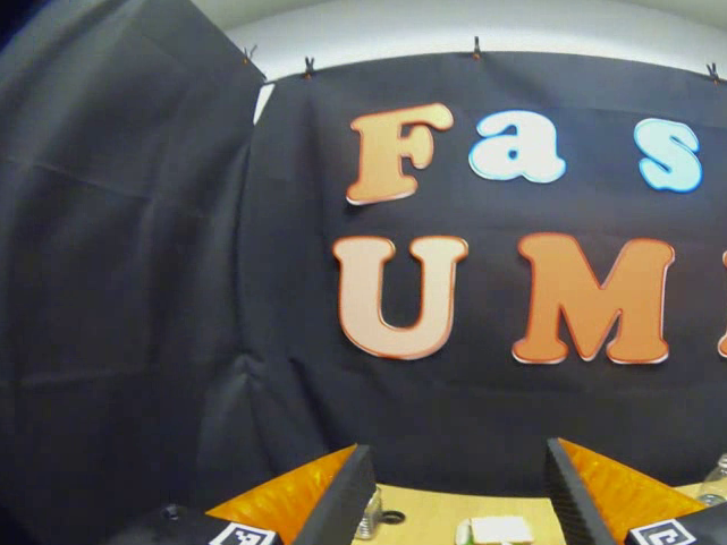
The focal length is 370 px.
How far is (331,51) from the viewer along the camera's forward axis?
1.209m

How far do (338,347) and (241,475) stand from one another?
0.610 metres

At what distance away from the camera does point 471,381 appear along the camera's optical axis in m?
0.721

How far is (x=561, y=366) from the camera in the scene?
64.7 cm

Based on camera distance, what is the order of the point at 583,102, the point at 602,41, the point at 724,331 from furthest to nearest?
the point at 602,41 → the point at 583,102 → the point at 724,331

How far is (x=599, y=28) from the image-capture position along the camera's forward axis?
35.04 inches

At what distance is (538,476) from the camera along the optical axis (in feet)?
2.091

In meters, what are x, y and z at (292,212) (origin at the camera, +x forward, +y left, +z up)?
(0.971, 0.200, 0.184)

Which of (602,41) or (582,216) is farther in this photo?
(602,41)

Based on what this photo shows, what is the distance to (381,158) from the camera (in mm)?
874

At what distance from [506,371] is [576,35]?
4.412ft

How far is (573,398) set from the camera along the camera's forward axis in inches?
24.76

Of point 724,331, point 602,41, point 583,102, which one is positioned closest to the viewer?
point 724,331

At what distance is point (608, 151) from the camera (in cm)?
65.4

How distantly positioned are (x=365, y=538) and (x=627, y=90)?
1.357 m

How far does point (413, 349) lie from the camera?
0.780 m

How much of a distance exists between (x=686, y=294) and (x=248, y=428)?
1.233 m

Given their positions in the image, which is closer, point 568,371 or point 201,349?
point 568,371

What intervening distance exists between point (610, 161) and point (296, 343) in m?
0.923

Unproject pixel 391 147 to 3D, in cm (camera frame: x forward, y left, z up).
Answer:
(86.6, -5.9, 35.7)

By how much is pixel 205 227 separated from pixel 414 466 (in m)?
0.916

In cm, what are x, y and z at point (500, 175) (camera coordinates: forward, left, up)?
(75.0, -30.0, 25.6)

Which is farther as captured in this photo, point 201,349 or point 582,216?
point 201,349
